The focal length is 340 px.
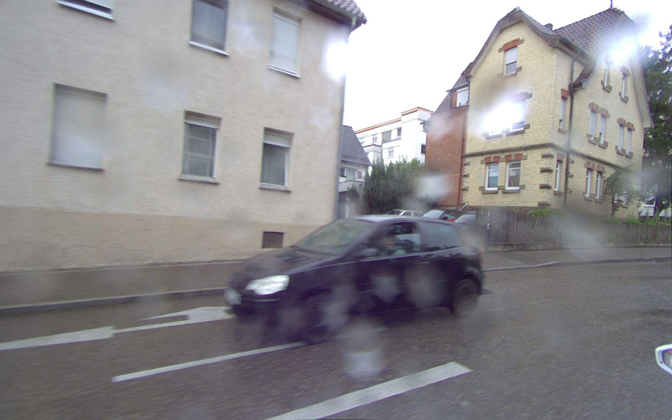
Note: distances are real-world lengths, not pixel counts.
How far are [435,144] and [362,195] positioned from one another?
608 centimetres

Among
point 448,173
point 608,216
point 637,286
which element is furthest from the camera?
point 448,173

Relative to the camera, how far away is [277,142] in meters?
9.24

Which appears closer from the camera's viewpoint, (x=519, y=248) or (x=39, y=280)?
(x=39, y=280)

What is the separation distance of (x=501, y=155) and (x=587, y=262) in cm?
867

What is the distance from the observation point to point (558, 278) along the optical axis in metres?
8.31

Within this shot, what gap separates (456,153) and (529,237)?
8.66m

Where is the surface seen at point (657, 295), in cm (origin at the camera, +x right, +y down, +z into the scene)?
(622, 156, 672)

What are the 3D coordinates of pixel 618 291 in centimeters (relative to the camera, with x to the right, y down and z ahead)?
(566, 154, 698)

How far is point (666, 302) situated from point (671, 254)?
11.5 meters

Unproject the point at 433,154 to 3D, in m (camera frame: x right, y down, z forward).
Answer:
(6.30, -3.69, 22.97)

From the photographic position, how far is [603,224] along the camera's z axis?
16.2 metres

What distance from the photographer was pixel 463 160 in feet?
68.5

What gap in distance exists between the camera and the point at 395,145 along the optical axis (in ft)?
143

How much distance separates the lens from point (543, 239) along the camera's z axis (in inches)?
562

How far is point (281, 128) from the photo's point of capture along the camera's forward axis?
30.3ft

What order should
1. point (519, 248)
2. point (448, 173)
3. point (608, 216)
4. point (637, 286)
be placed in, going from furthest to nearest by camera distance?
point (448, 173)
point (608, 216)
point (519, 248)
point (637, 286)

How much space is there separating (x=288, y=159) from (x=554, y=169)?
15.0m

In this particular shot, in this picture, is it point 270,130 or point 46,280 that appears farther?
point 270,130

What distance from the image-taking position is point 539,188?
17.1m

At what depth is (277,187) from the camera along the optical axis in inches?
360

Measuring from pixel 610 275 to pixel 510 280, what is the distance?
122 inches

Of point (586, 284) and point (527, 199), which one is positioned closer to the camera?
point (586, 284)
